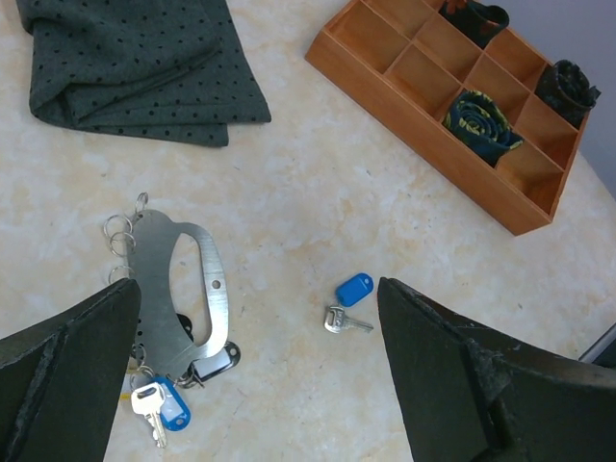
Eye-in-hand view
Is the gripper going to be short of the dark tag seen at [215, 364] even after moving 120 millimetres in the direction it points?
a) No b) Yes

a

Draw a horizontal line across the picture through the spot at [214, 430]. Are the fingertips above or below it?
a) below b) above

b

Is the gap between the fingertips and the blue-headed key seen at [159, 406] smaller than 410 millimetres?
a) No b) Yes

b

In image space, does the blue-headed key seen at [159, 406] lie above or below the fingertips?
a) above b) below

b

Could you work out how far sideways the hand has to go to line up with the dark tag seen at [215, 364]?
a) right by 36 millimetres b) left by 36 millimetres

b

